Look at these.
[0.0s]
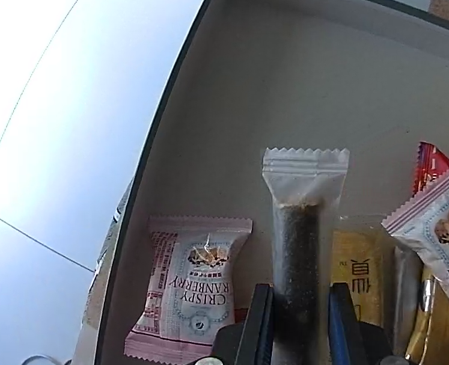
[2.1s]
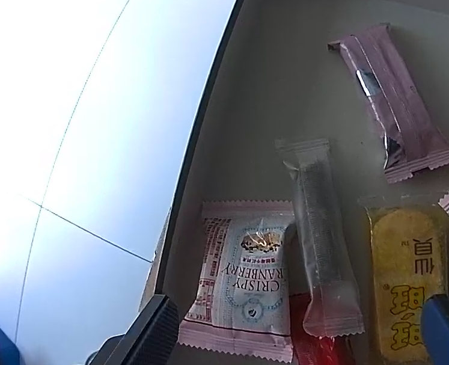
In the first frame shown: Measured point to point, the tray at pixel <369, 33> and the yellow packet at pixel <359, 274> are 7in apart.
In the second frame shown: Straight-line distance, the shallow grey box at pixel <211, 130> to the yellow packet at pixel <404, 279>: 5in.
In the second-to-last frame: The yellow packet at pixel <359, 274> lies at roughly 7in from the camera.
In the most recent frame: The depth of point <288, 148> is 8in.
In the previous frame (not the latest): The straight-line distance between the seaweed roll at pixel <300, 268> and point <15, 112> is 43in.
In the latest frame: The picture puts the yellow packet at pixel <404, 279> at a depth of 6in.
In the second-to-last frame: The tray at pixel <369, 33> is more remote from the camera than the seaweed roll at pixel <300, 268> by 5in.
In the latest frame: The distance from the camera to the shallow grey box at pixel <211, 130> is 8in.
